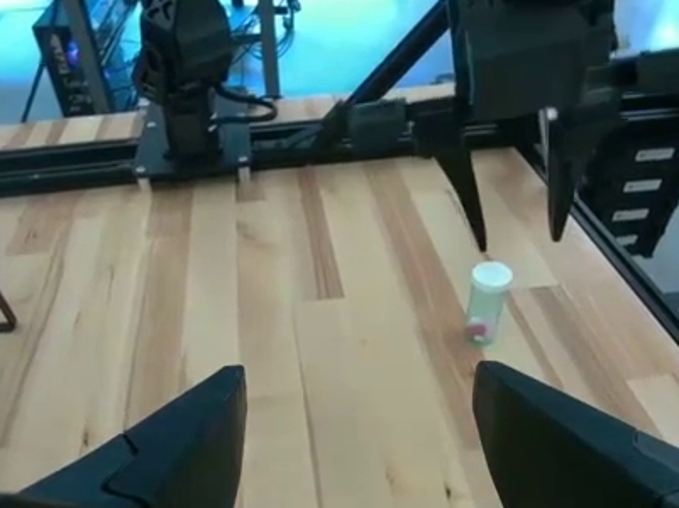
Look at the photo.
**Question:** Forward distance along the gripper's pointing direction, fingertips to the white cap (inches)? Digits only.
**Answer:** 10.2

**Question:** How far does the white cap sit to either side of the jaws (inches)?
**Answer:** right 4.5

